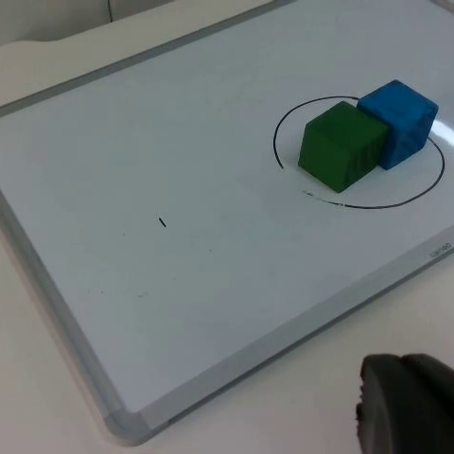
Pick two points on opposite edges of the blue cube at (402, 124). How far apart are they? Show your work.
Actual span ≈ 6.8 cm
Endpoints: (382, 87), (417, 152)
Apparent span = sqrt((417 - 382)^2 + (152 - 87)^2) = 74 px
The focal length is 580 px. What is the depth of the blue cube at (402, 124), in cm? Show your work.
Depth = focal length * actual span / apparent span = 580 * 6.8 / 74 = 53.3 cm
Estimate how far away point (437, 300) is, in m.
0.444
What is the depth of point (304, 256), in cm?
47.3
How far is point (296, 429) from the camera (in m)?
0.385
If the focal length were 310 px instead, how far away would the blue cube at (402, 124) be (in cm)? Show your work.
Depth = focal length * actual span / apparent span = 310 * 6.8 / 74 = 28.5 cm
